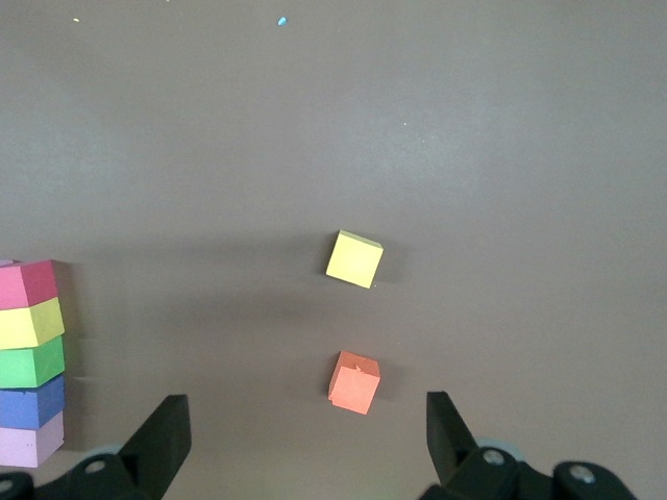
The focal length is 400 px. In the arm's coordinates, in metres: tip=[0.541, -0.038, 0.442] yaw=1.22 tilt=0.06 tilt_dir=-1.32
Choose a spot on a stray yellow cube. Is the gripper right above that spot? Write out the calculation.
Stray yellow cube: at (355, 257)
Going straight down, the gripper lands at: (339, 253)
Offset right in the picture ≈ 0.022 m
Offset up in the picture ≈ -0.007 m
Picture right, in the arm's axes = (cos(yaw), sin(yaw)) = (cos(1.22), sin(1.22)) = (0.344, 0.939)
Picture up, in the arm's axes = (-sin(yaw), cos(yaw)) = (-0.939, 0.344)
Move = offset right * picture right + offset up * picture up = 0.022 * (0.344, 0.939) + (-0.007) * (-0.939, 0.344) = (0.014, 0.018) m
New position = tip + move = (0.541, -0.038) + (0.014, 0.018) = (0.555, -0.020) m
Distance to move = sqrt(0.014^2 + 0.018^2) = 0.023 m
Lined up (within 0.02 m)? 0.023 >= 0.02, so no
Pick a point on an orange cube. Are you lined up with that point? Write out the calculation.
Orange cube: at (355, 379)
Going straight down, the gripper lands at: (339, 253)
Offset right in the picture ≈ 0.022 m
Offset up in the picture ≈ -0.183 m
Picture right, in the arm's axes = (cos(yaw), sin(yaw)) = (cos(1.22), sin(1.22)) = (0.344, 0.939)
Picture up, in the arm's axes = (-sin(yaw), cos(yaw)) = (-0.939, 0.344)
Move = offset right * picture right + offset up * picture up = 0.022 * (0.344, 0.939) + (-0.183) * (-0.939, 0.344) = (0.179, -0.042) m
New position = tip + move = (0.541, -0.038) + (0.179, -0.042) = (0.720, -0.080) m
Distance to move = sqrt(0.179^2 + (-0.042)^2) = 0.184 m
Lined up (within 0.02 m)? 0.184 >= 0.02, so no
